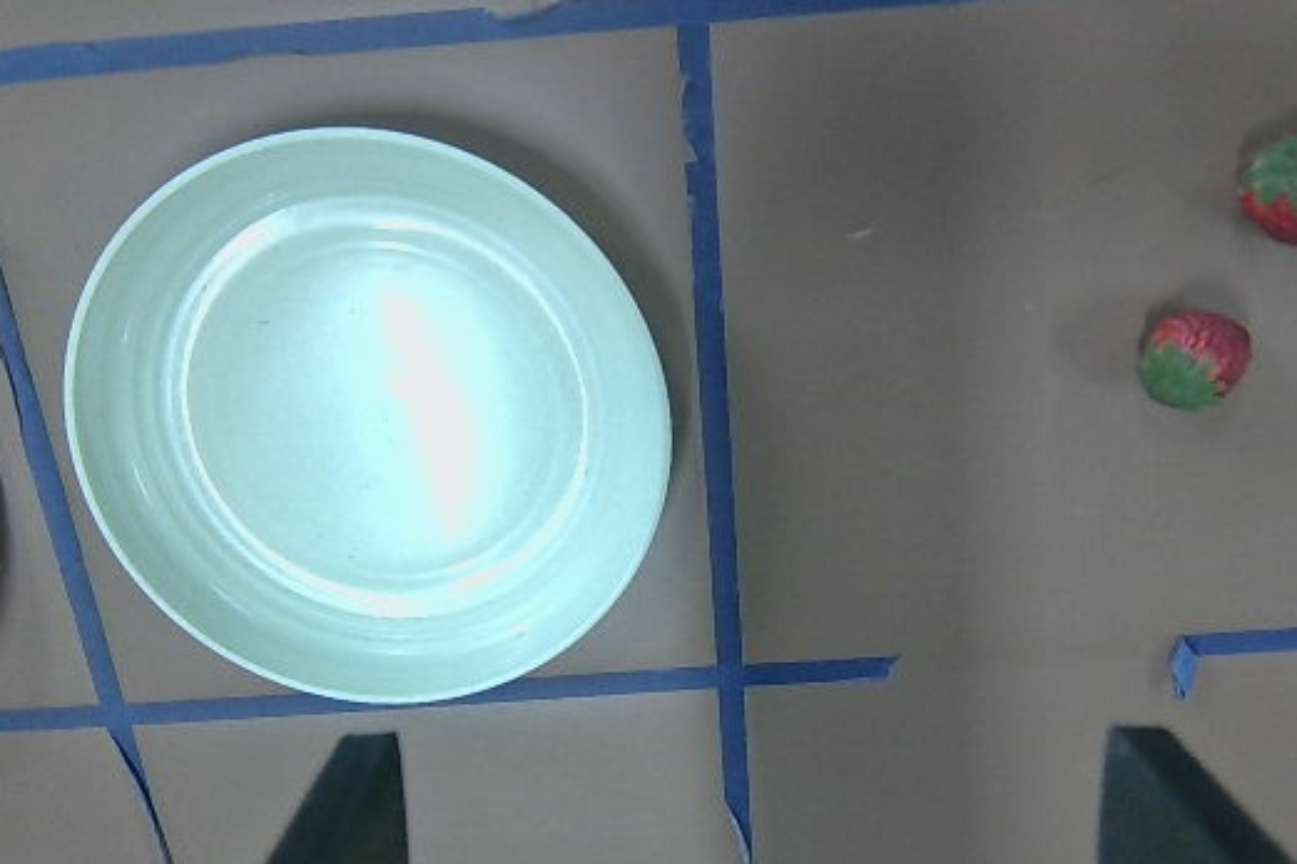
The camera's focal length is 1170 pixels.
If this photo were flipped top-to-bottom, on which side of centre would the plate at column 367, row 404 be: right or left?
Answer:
left
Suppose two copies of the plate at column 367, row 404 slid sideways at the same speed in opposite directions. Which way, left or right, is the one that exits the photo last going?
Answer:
right
